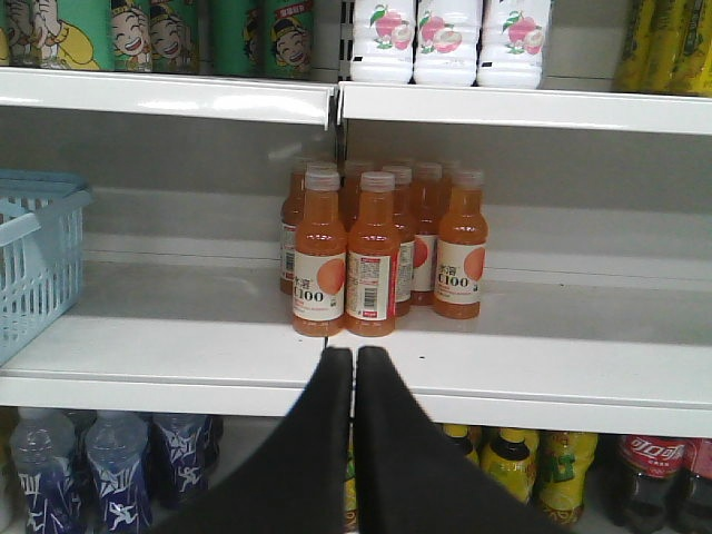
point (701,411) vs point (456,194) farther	Point (456,194)
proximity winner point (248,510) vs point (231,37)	Point (248,510)
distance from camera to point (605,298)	0.835m
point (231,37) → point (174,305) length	0.364m
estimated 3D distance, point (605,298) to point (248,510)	0.868m
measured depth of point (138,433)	0.684m
